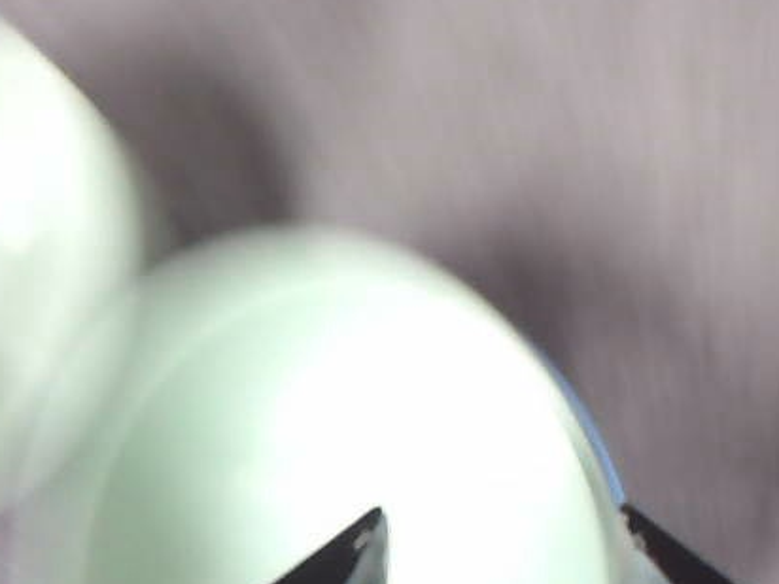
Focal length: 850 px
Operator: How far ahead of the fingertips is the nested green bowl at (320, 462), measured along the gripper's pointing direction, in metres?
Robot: 0.090 m
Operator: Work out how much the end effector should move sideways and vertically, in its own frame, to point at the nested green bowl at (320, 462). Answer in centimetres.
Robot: Left 4.9 cm / down 3.5 cm
